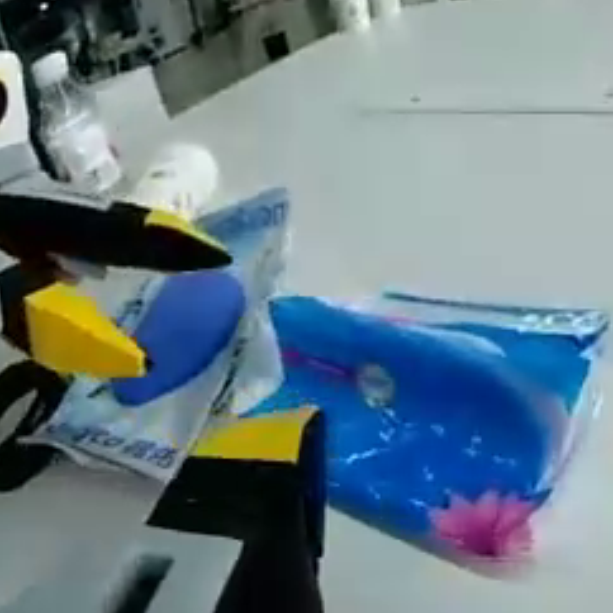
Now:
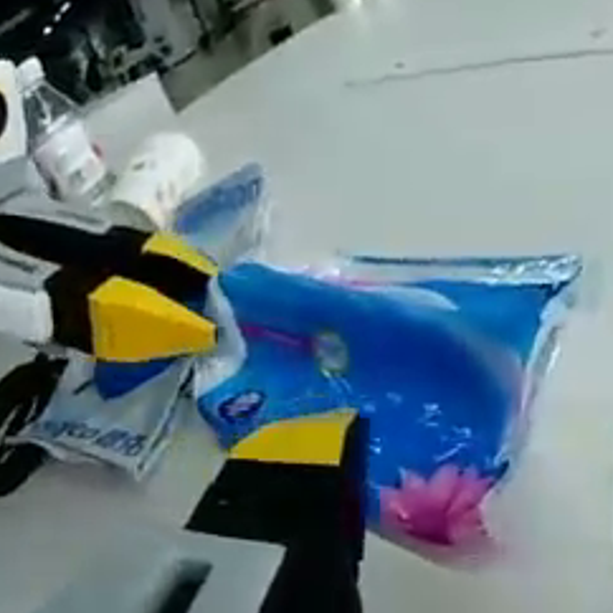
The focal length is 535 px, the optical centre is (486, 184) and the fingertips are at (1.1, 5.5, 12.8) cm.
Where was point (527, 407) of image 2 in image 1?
[572, 446]
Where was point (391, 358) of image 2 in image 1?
[437, 394]
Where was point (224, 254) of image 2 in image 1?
[248, 275]
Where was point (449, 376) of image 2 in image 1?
[492, 412]
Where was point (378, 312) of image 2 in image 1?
[432, 353]
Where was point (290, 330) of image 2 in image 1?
[339, 362]
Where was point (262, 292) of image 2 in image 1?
[313, 324]
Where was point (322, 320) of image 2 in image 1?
[372, 355]
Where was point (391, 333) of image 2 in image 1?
[441, 372]
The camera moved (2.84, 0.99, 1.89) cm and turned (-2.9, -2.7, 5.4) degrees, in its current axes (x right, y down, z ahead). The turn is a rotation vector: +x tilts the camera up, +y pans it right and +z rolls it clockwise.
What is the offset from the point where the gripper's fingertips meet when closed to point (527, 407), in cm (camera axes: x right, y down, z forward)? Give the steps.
Same point in image 1: (572, 446)
Lens distortion: too large to triangulate
Depth ~ 14.3 cm
Right of the camera ~ 1.2 cm
Down from the camera ~ 6.4 cm
From the fingertips = (right, down, depth) - fingertips = (1.2, 6.4, 14.3) - (1.1, 5.5, 12.8) = (0.1, 0.9, 1.5) cm
Would closing now pinch that exact spot? no
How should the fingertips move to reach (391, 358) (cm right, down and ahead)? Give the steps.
Same point in image 1: (437, 394)
Lens distortion: significant, but it mostly cancels in the depth
Without the rotation = (437, 394) rotated by (2.9, 2.7, -5.4) degrees = (481, 365)
Parallax in x = 481 - 391 = 90 px
Pixels from centre = 481 - 486 = -5 px
Depth = (focal length * move right - pixels from centre * move ahead) / parallax = (535 * 2.84 - (-5) * 1.89) / 90 = (1519.4 - (-9.45)) / 90 = 1528.85 / 90 = 17.0 cm
Right of the camera ~ -3.2 cm
Down from the camera ~ 5.8 cm
From the fingertips = (right, down, depth) - fingertips = (-3.2, 5.8, 17.0) - (1.1, 5.5, 12.8) = (-4.3, 0.3, 4.2) cm
Would closing now pinch that exact spot? no
